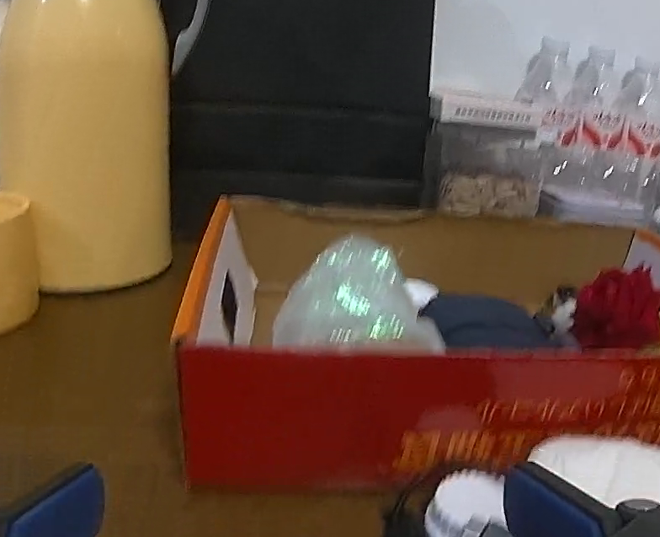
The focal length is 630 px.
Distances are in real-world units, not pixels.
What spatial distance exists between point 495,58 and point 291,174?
0.939ft

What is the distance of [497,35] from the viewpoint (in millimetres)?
666

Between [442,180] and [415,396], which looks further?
[442,180]

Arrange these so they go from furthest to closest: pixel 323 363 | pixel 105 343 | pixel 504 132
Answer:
pixel 504 132, pixel 105 343, pixel 323 363

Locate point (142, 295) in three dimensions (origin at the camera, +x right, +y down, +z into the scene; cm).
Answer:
(-13.7, 1.9, 44.7)

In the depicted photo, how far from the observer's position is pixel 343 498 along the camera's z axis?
25.3cm

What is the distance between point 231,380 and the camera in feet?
0.750

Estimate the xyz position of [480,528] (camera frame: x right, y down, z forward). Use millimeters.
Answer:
(56, 95, 213)

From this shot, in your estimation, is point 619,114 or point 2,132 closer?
point 2,132

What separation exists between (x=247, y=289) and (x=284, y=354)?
0.194m

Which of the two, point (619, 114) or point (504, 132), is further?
point (619, 114)

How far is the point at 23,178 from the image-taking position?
0.413 m

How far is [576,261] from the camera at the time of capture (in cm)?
47.2

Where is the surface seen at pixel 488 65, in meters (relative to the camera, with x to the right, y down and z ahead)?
(0.181, -0.233, 0.677)

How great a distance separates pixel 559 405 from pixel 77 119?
0.355 metres

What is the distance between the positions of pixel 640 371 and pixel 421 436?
99 millimetres

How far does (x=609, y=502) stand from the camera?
206 millimetres

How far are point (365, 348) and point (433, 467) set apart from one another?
66mm

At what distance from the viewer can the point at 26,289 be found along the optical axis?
1.280 feet

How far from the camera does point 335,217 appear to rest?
447mm

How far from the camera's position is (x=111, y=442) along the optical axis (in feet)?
0.914

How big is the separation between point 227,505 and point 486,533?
105 millimetres

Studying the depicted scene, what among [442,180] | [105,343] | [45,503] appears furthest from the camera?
[442,180]
